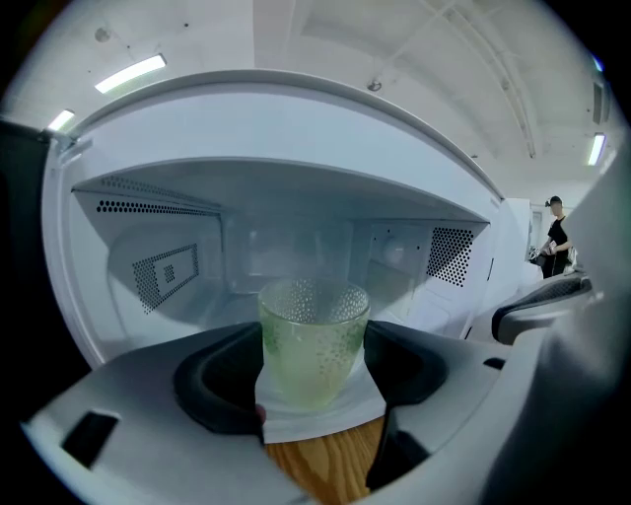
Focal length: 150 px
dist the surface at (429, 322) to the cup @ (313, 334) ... 16.6 centimetres
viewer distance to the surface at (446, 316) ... 12.4 centimetres
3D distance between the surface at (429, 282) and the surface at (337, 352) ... 14.7 centimetres
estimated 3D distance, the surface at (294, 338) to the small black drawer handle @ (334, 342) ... Not in this picture
